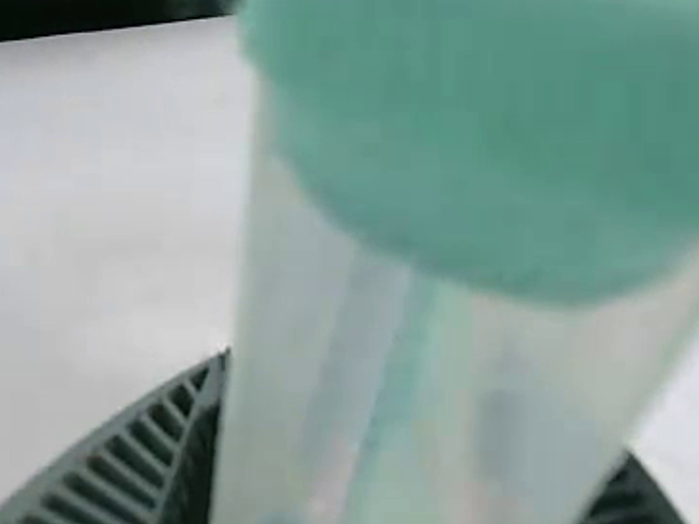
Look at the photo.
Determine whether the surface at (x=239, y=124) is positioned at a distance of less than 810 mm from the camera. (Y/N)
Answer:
Y.
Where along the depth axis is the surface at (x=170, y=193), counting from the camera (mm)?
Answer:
Approximately 317 mm.
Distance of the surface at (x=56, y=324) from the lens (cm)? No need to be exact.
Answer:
Approximately 28 cm.
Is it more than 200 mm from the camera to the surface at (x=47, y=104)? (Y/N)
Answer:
Y.
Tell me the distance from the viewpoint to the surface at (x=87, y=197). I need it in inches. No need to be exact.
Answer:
Approximately 12 in.
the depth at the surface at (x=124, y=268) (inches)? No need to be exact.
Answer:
Approximately 12 in.
